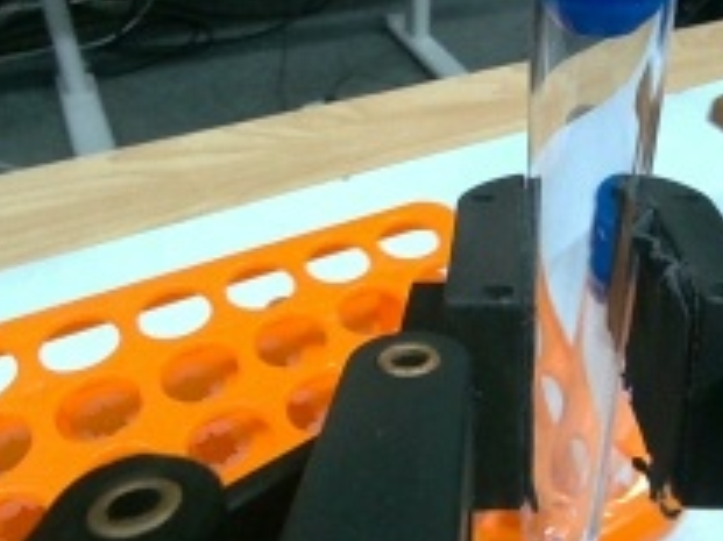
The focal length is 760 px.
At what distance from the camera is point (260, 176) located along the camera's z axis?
0.375m

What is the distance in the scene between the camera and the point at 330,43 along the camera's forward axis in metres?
1.857

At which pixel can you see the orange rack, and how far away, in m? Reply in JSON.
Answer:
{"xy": [96, 389], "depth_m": 0.192}

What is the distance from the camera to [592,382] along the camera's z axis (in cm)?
8.4

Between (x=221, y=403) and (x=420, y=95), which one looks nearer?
(x=221, y=403)

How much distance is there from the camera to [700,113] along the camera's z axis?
377 mm

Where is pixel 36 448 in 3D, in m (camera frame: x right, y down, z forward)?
(-0.067, 0.037, 0.179)

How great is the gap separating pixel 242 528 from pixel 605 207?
4.3 centimetres

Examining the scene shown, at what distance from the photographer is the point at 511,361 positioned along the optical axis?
77 millimetres

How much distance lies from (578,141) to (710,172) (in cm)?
30.9

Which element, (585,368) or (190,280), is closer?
(585,368)

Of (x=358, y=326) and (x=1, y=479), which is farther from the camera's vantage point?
(x=358, y=326)

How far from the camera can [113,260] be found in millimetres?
299

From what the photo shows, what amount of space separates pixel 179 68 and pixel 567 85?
1803 millimetres

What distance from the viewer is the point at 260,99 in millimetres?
1660

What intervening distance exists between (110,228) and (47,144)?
1.313m

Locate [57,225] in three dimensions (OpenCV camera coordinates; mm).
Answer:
(-126, -20, 350)

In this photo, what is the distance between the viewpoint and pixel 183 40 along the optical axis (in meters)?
1.855
